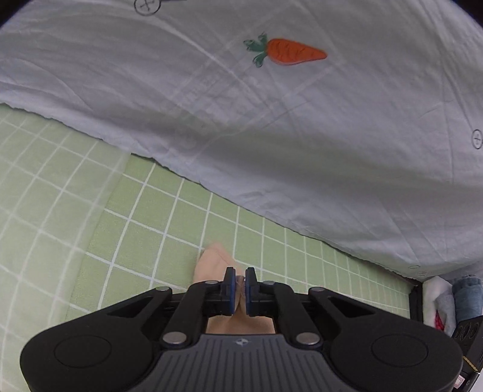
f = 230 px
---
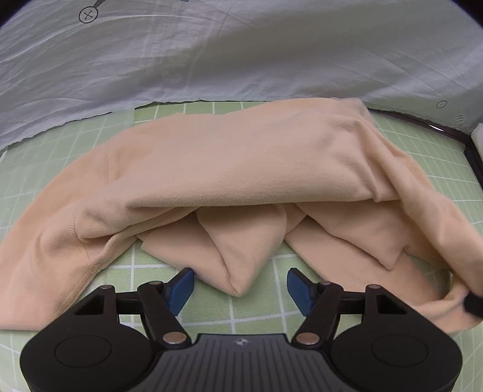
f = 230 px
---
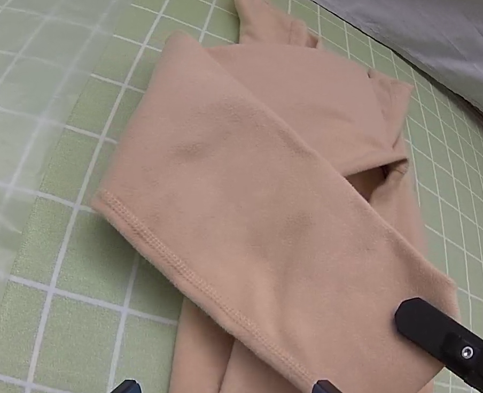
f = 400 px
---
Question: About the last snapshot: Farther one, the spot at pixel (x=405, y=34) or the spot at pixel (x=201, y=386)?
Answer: spot at pixel (x=405, y=34)

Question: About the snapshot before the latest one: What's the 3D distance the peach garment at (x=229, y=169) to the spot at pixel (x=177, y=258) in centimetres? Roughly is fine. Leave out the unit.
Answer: 7

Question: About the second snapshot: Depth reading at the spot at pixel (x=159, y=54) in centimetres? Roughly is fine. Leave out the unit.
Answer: 22

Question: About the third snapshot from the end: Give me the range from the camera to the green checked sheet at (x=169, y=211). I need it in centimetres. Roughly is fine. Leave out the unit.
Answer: 22

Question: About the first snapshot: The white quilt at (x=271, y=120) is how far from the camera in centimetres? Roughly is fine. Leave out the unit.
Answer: 21

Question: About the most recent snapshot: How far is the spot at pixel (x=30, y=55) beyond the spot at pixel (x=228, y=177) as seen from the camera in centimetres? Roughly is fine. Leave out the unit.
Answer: 3

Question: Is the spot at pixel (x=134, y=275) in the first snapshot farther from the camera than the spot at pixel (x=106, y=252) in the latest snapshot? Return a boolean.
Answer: false

